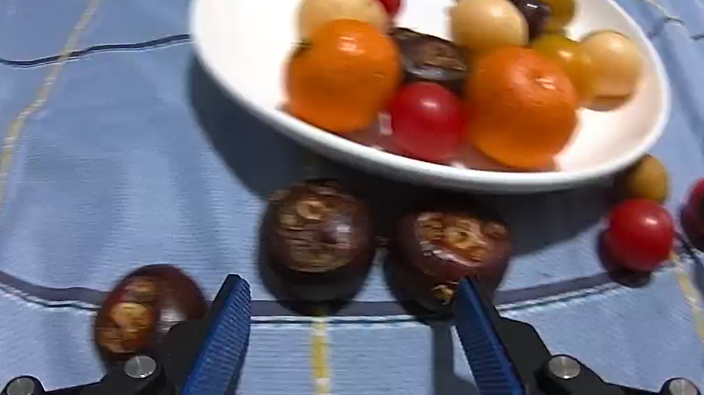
Prompt: Measure the width of the dark brown fruit seen at (x=316, y=230) from the image. I need it in cm.
Response: 3.5

Prompt: how far between the dark brown fruit seen at (x=316, y=230) and the white plate seen at (x=243, y=10)
I need it in cm.
Response: 14.7

Prompt: In terms of distance to the camera, which is greater: the red cherry tomato seen at (x=428, y=117) or the white plate?
Response: white plate

